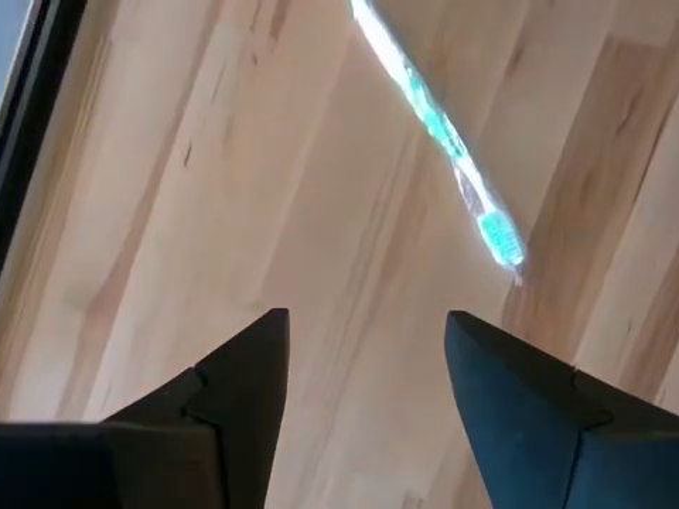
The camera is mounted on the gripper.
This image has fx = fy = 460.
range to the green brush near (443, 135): 26 cm
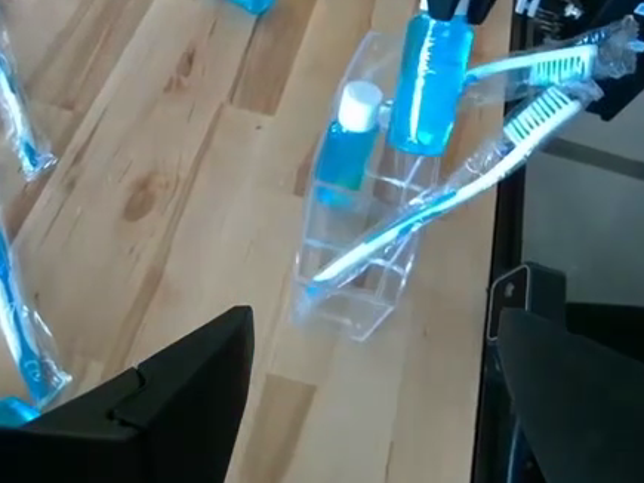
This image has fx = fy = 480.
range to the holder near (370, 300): 33 cm
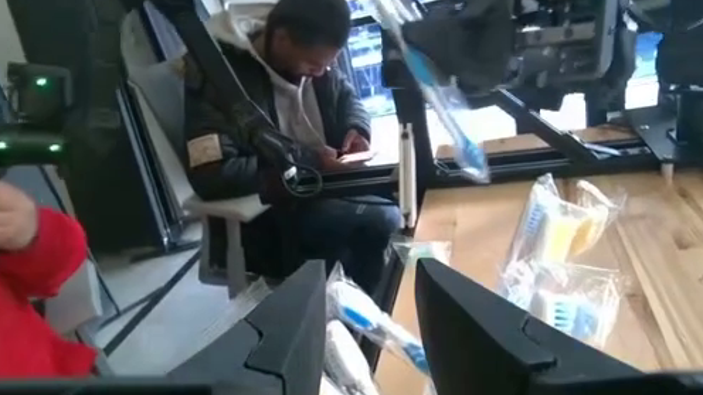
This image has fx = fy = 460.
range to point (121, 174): 248 cm
